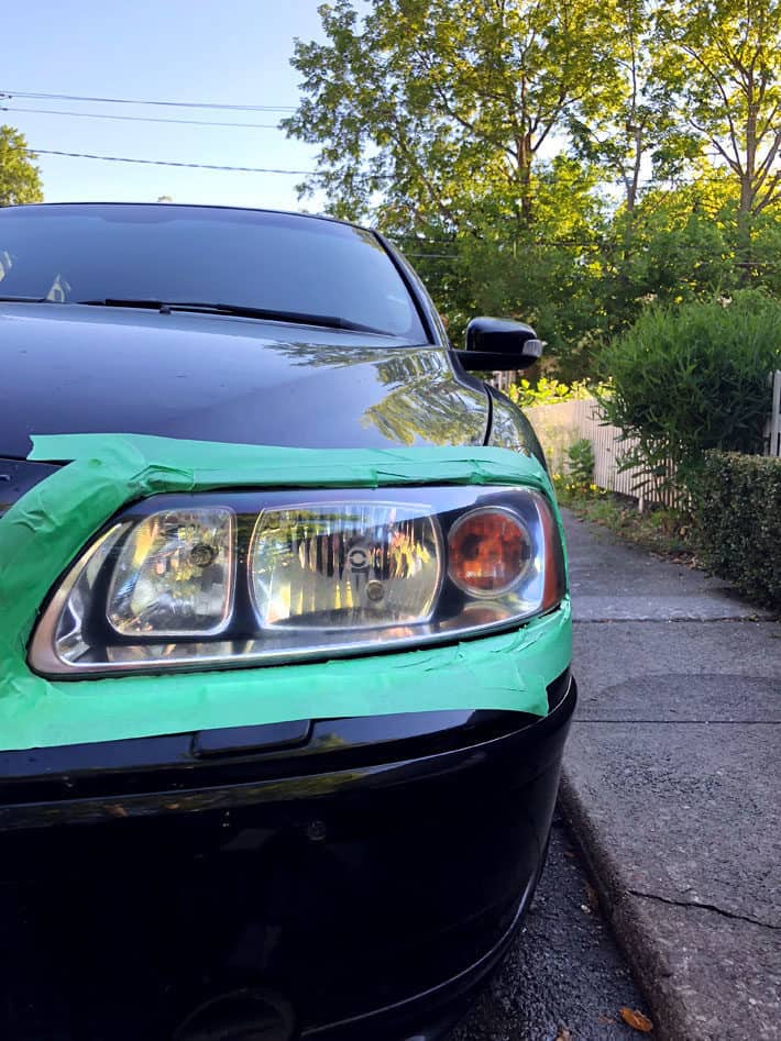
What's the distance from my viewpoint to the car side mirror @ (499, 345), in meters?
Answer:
around 2.248 m
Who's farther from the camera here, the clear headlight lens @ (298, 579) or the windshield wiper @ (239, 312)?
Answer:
the windshield wiper
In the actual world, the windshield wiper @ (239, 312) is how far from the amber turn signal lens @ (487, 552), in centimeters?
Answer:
around 78.9 cm
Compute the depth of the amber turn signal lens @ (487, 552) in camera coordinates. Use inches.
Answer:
around 51.5 in
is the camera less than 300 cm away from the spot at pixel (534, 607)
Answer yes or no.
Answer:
yes
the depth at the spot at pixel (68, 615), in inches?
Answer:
around 47.0 in
